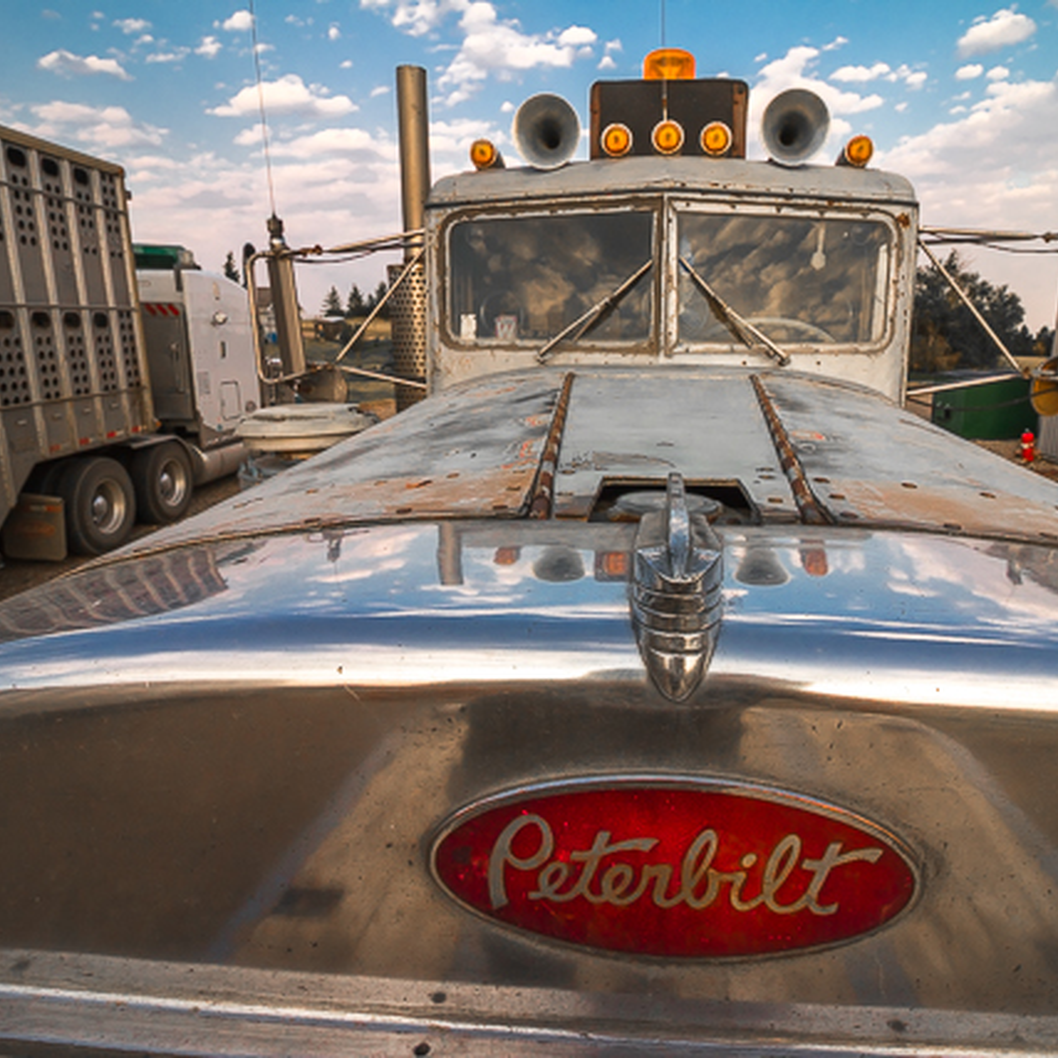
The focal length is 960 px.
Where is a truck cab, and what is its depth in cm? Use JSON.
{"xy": [672, 268], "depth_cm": 339.9}
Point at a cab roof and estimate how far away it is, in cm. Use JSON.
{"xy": [677, 184], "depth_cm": 338.2}
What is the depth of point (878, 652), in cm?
128.0
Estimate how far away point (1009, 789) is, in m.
1.274
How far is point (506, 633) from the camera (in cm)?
130.4
